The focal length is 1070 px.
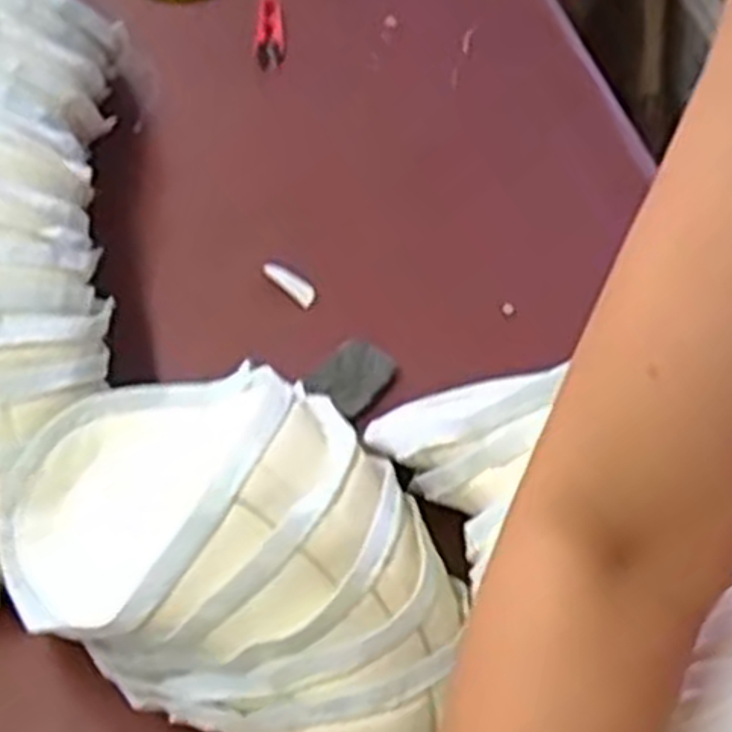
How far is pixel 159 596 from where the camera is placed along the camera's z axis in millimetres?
505

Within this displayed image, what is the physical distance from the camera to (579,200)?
3.327ft

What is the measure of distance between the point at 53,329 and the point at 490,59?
21.53 inches

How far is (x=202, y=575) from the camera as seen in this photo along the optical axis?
500 mm

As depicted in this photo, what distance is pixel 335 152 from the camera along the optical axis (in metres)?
0.998

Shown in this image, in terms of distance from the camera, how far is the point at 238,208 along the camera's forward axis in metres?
0.961

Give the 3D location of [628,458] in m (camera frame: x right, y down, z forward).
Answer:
(0.087, 0.032, 0.349)

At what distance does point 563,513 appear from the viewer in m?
0.361

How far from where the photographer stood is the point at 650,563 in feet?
1.177

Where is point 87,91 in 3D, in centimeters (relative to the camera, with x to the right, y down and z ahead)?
(-20.1, -19.2, 85.2)

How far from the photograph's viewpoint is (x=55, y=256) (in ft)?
2.287

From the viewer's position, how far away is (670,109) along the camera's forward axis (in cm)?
173.2

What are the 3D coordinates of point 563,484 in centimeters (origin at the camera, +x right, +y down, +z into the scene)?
(6.7, 4.1, 35.9)
